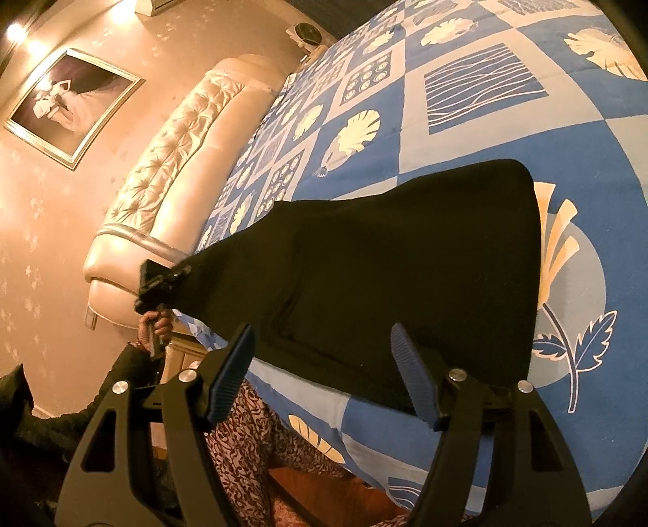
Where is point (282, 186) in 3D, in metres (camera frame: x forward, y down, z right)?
(0.520, -0.164, -0.093)

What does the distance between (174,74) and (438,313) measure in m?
2.269

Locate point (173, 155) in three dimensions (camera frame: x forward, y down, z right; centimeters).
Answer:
(111.9, -60.1, -85.4)

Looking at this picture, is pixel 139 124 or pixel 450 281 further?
pixel 139 124

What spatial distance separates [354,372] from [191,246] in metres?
1.170

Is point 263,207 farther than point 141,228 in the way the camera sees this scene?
No

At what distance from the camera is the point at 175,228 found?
3.471 ft

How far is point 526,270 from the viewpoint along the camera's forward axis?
10.2 centimetres

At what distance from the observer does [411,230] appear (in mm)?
166

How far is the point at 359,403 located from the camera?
0.167 meters

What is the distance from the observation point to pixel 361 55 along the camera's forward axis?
1.836ft

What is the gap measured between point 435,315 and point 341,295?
88 mm

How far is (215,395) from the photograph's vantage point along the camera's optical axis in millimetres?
68

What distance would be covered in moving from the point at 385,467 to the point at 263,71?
2.043 meters

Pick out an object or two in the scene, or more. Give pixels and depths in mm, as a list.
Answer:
- black pants [405, 268]: 164 mm
- bedspread [466, 134]: 187 mm

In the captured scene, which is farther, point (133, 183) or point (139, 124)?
point (139, 124)

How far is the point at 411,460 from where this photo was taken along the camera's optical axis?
0.381 feet

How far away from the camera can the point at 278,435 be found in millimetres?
347
